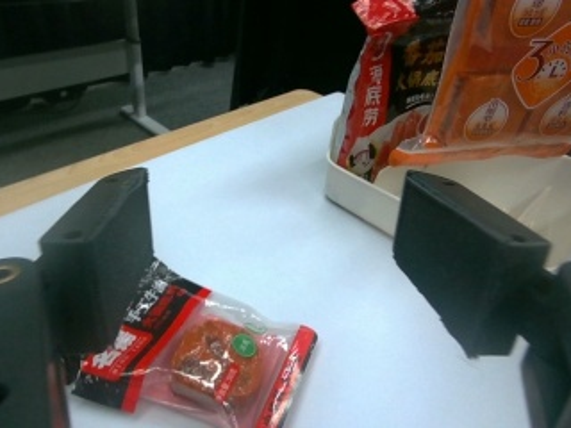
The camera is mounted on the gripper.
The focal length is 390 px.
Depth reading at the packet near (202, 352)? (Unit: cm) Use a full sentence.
Seen from the camera, the packet near (202, 352) lies at a depth of 25.1 centimeters.
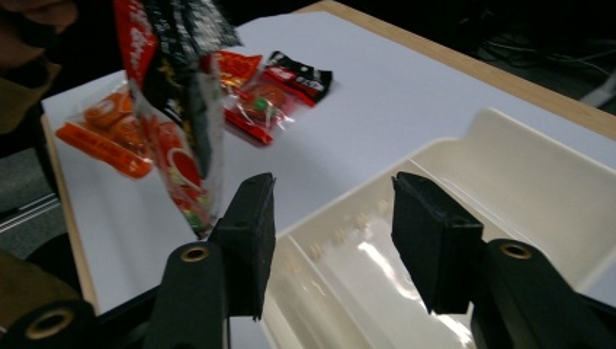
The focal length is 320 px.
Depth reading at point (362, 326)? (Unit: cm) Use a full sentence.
Seen from the camera, point (362, 326) lies at a depth of 23.5 centimeters.
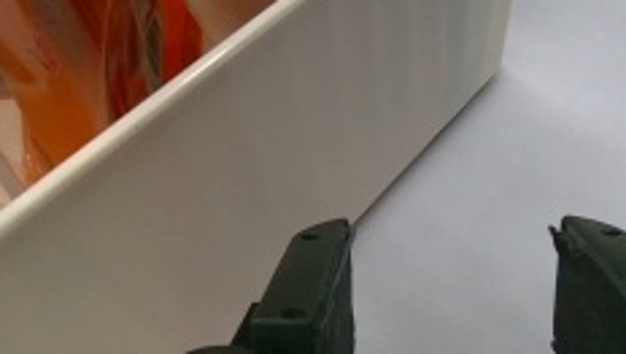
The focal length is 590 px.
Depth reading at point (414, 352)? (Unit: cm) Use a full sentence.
Seen from the camera, point (414, 352) lies at a depth of 15.8 centimeters.
